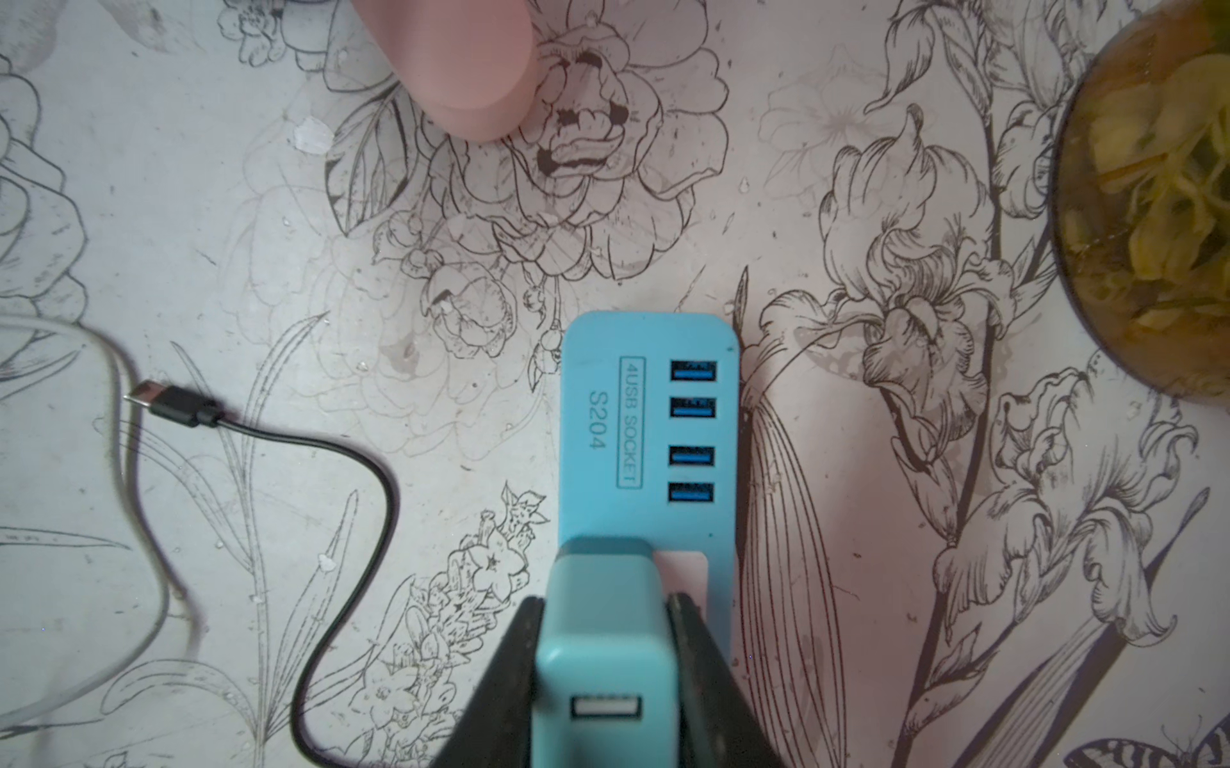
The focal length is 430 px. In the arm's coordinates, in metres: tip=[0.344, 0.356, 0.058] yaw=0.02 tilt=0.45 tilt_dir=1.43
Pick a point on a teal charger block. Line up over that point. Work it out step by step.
Teal charger block: pixel (603, 664)
Going straight down, the gripper lands at: (606, 622)
Offset right in the image: about -0.003 m
Offset up in the image: about 0.006 m, ignoring height (the point only appears below the landing spot because of the viewpoint)
Image right, in the arm's axes = (cos(yaw), sin(yaw)) = (cos(0.02), sin(0.02)) = (1.000, 0.020)
Image up, in the arm's axes = (-sin(yaw), cos(yaw)) = (-0.020, 1.000)
Move = offset right * image right + offset up * image up = -0.003 * (1.000, 0.020) + 0.006 * (-0.020, 1.000) = (-0.003, 0.006) m
New position = tip + move = (0.344, 0.356) + (-0.003, 0.006) = (0.341, 0.362) m
Length of the move = sqrt((-0.003)^2 + 0.006^2) = 0.007 m
Lined up before moving (within 0.02 m)? 0.007 < 0.02, so yes
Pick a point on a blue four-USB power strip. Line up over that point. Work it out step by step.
Blue four-USB power strip: pixel (598, 432)
Going straight down, the gripper lands at: (606, 622)
Offset right in the image: about -0.001 m
Offset up in the image: about 0.037 m
Image right, in the arm's axes = (cos(yaw), sin(yaw)) = (cos(0.02), sin(0.02)) = (1.000, 0.020)
Image up, in the arm's axes = (-sin(yaw), cos(yaw)) = (-0.020, 1.000)
Move = offset right * image right + offset up * image up = -0.001 * (1.000, 0.020) + 0.037 * (-0.020, 1.000) = (-0.002, 0.037) m
New position = tip + move = (0.344, 0.356) + (-0.002, 0.037) = (0.342, 0.393) m
Length of the move = sqrt((-0.002)^2 + 0.037^2) = 0.037 m
Lined up before moving (within 0.02 m)? 0.037 >= 0.02, so no
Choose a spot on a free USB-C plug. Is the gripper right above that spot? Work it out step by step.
Free USB-C plug: pixel (166, 399)
Going straight down, the gripper lands at: (606, 622)
Offset right in the image: about -0.132 m
Offset up in the image: about 0.043 m
Image right, in the arm's axes = (cos(yaw), sin(yaw)) = (cos(0.02), sin(0.02)) = (1.000, 0.020)
Image up, in the arm's axes = (-sin(yaw), cos(yaw)) = (-0.020, 1.000)
Move = offset right * image right + offset up * image up = -0.132 * (1.000, 0.020) + 0.043 * (-0.020, 1.000) = (-0.133, 0.040) m
New position = tip + move = (0.344, 0.356) + (-0.133, 0.040) = (0.211, 0.396) m
Length of the move = sqrt((-0.133)^2 + 0.040^2) = 0.139 m
Lined up (within 0.02 m)? 0.139 >= 0.02, so no
